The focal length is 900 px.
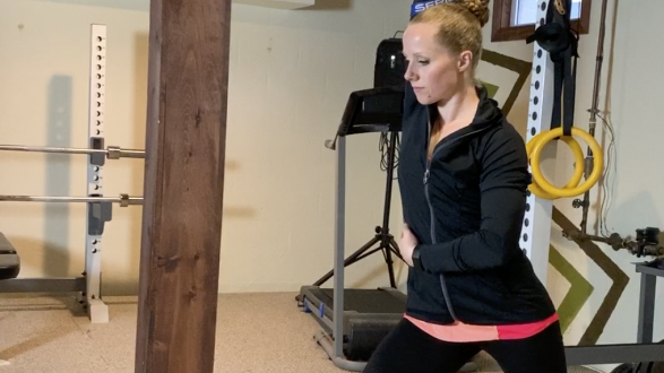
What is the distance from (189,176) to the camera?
275cm

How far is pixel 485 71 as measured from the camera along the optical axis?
17.8 feet

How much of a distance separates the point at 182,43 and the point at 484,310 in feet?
4.40

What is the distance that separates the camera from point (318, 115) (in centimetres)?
603

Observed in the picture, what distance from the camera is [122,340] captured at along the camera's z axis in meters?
4.48

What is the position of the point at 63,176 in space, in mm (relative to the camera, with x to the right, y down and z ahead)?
(-1606, -55, 5520)

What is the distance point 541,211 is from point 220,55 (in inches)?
43.3

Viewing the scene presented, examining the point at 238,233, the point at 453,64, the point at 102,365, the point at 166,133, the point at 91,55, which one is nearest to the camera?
the point at 453,64

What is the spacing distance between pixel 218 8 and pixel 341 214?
1.58 metres

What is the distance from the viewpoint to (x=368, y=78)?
6.14m

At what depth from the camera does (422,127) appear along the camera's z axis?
1.90 meters

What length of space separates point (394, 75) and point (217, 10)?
2103 millimetres

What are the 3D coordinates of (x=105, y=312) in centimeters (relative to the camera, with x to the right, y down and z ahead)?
(-121, 68, 490)

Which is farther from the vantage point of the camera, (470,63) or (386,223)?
(386,223)

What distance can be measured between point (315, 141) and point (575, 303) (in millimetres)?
2265

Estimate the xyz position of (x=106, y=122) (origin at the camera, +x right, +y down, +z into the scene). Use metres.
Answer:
(-1.37, -0.39, 5.59)

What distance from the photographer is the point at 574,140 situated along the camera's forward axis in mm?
2660

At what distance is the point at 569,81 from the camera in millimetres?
2568

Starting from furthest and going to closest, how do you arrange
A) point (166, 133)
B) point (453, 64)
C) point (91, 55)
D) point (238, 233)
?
point (238, 233) > point (91, 55) > point (166, 133) > point (453, 64)

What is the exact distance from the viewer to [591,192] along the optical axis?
4.31 m

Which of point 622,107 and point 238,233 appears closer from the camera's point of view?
point 622,107

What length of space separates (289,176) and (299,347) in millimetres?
1748
